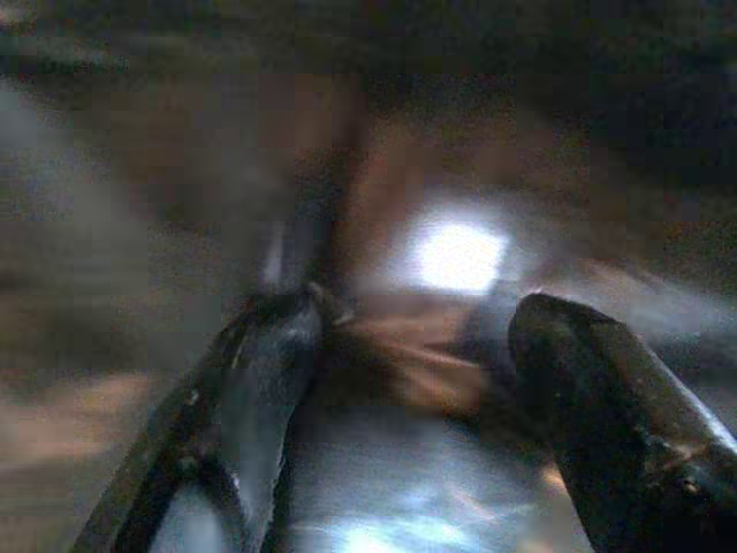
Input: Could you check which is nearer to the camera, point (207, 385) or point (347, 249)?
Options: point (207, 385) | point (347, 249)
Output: point (207, 385)
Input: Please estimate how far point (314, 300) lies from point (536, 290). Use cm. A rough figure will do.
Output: 5 cm
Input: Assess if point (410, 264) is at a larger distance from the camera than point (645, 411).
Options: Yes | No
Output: Yes
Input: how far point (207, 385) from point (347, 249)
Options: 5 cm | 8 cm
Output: 5 cm
